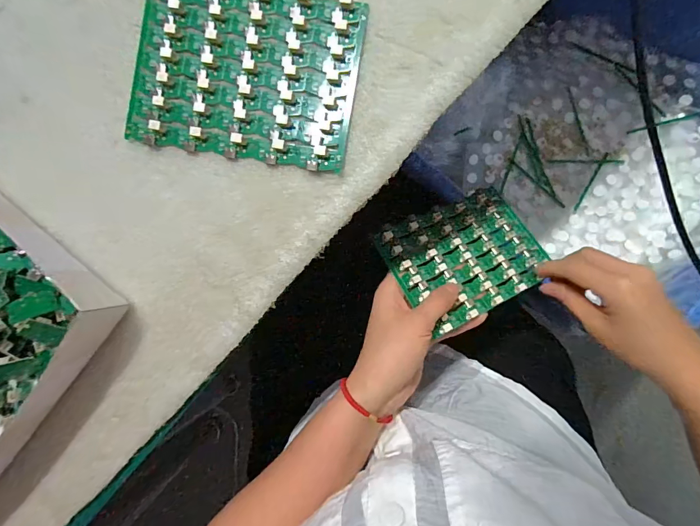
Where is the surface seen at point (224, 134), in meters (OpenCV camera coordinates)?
(-0.088, -0.092, 0.289)

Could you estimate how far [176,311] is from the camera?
307 millimetres

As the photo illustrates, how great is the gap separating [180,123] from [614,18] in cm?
65.2

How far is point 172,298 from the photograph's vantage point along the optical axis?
30.7 cm

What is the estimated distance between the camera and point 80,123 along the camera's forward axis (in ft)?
1.015

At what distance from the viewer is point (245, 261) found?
0.297m

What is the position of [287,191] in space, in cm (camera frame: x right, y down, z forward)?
(-4.3, -5.1, 28.5)

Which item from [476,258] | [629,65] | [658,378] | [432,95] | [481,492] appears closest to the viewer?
[481,492]

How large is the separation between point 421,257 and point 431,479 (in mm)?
189

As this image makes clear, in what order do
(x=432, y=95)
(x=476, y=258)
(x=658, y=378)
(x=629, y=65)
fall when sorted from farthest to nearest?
(x=629, y=65) → (x=476, y=258) → (x=658, y=378) → (x=432, y=95)

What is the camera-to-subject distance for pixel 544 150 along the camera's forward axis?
0.604m

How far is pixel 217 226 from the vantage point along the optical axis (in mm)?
301

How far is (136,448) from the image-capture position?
31.2cm

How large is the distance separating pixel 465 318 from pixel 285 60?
0.824ft

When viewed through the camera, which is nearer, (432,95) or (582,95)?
(432,95)

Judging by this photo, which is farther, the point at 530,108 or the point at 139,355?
the point at 530,108

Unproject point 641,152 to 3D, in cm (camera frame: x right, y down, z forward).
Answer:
(45.0, -17.1, 57.4)

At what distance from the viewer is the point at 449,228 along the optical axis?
0.390 m

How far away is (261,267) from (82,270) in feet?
0.407

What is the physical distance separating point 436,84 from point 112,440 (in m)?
0.347

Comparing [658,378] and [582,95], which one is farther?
[582,95]

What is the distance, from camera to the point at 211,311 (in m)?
0.301

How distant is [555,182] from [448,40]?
0.416 meters
